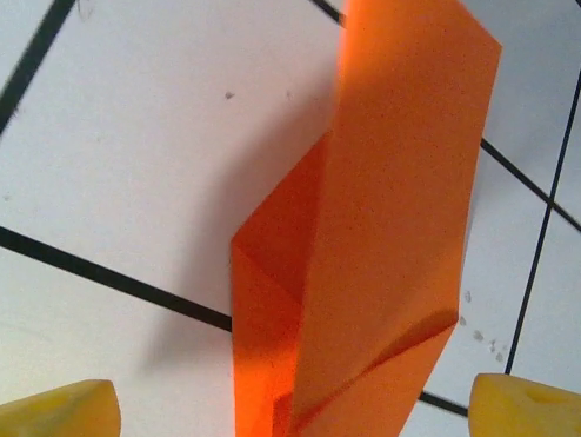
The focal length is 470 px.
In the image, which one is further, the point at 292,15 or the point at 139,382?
the point at 292,15

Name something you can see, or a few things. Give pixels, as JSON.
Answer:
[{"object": "paper plane", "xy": [376, 273]}]

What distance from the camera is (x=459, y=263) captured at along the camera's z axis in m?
0.17

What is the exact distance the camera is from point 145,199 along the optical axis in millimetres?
115

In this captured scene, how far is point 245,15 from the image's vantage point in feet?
0.43

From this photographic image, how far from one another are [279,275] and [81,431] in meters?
0.07

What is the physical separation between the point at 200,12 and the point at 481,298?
145 millimetres

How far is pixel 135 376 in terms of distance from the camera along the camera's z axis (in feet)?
0.37

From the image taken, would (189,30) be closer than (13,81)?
No

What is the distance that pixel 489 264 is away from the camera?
0.19m

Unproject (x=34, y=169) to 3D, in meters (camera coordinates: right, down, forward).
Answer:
(-0.057, -0.011, 0.102)

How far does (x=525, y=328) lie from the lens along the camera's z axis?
0.656ft

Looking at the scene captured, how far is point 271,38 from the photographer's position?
0.14 metres

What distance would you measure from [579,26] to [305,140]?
17.5 centimetres

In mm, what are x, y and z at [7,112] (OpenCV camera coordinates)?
(-61, -23, 99)

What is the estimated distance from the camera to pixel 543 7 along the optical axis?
21.1 centimetres

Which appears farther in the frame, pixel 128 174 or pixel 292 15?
pixel 292 15

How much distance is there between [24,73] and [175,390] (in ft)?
0.27
